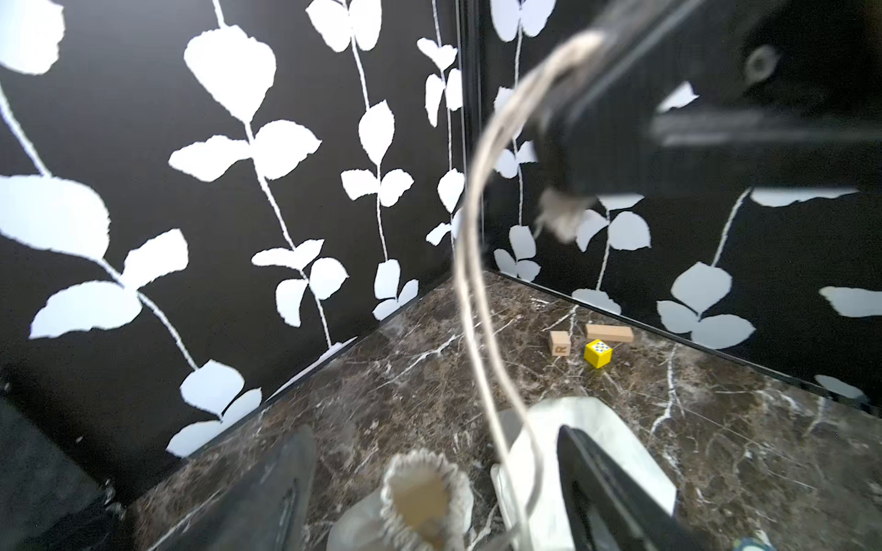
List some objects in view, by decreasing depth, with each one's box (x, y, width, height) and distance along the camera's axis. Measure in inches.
rectangular wooden block: [586, 324, 48, 19], 22.3 in
wooden letter cube: [549, 331, 22, 25], 21.6 in
yellow dice: [584, 339, 28, 29], 20.3 in
white cloth: [491, 397, 185, 154], 10.9 in

